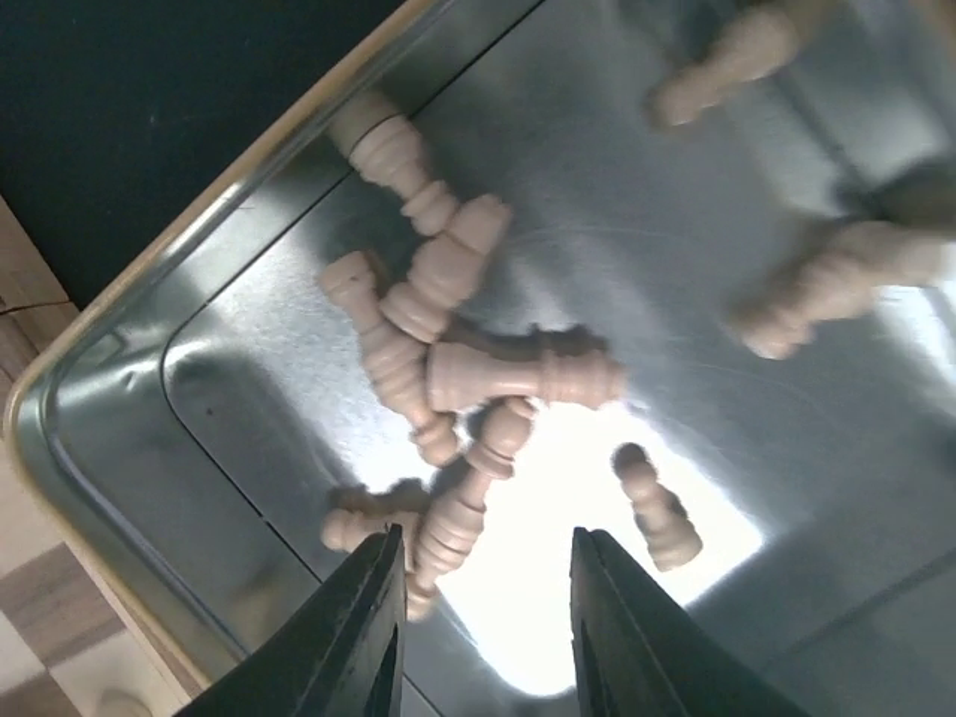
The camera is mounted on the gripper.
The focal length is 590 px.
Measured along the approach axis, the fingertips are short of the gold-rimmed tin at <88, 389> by 42mm.
